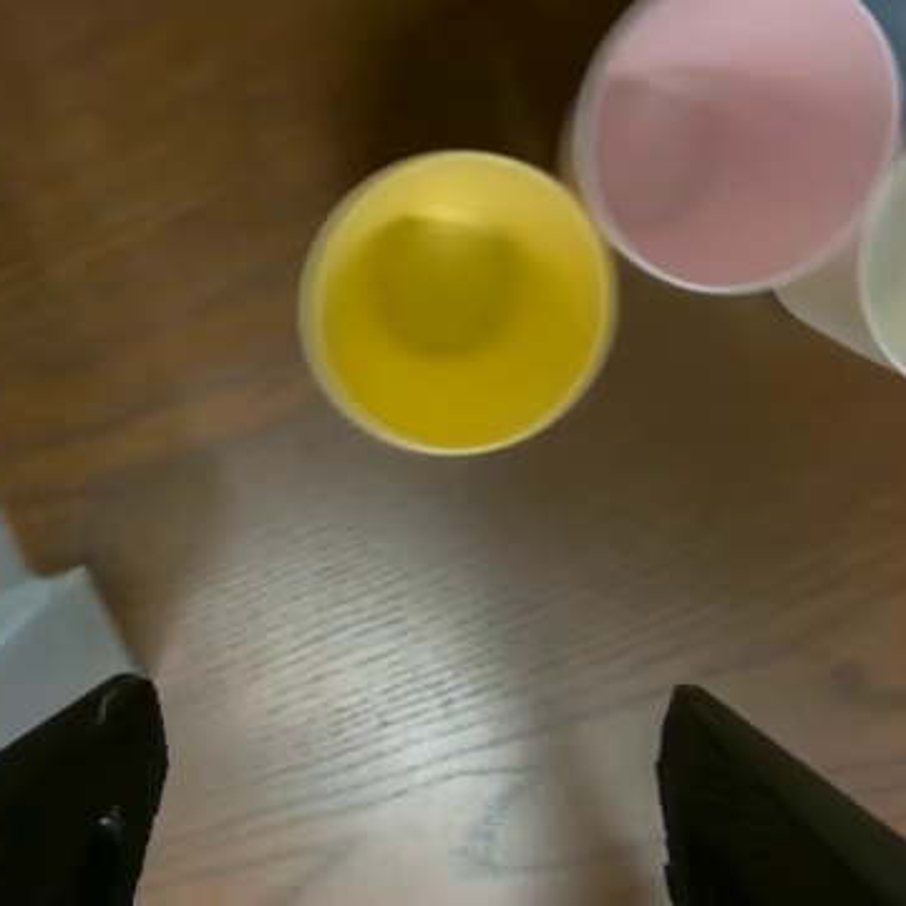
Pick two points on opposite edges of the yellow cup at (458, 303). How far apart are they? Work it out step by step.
Physical size ≈ 7.9 cm
Edge pixels: (300, 303), (615, 303)
Apparent size = 615 − 300 = 315 px
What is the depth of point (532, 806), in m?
0.34
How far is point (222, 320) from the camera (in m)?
0.29
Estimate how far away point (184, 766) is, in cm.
33.7
